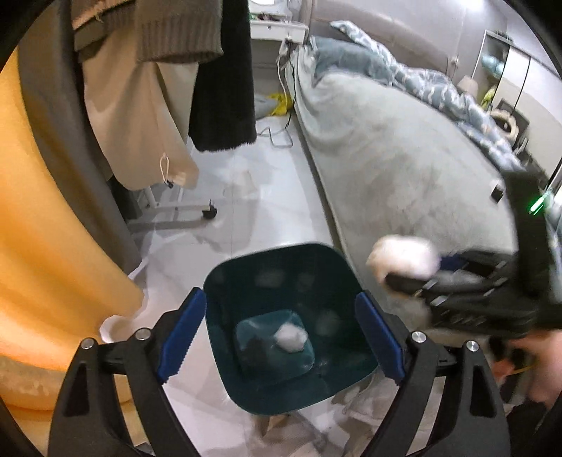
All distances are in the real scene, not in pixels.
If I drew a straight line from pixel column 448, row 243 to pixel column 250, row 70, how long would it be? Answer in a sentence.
They're about 48.5 cm apart.
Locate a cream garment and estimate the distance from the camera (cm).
column 141, row 116, 26.0 cm
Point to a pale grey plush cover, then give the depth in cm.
column 404, row 169, 35.5 cm
